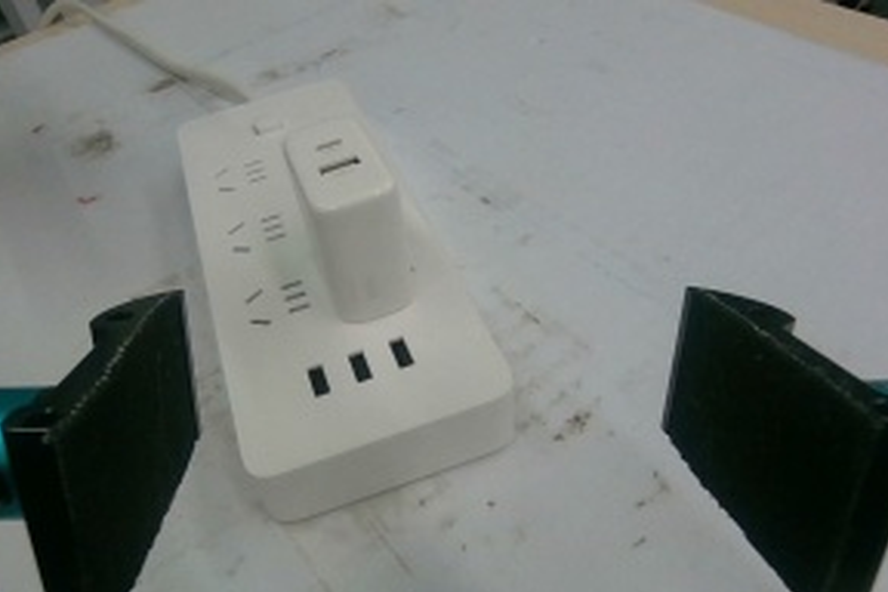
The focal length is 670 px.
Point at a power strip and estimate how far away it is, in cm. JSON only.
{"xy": [368, 374], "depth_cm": 21.1}
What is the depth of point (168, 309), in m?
0.108
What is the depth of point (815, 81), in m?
0.325
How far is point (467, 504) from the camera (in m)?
0.210
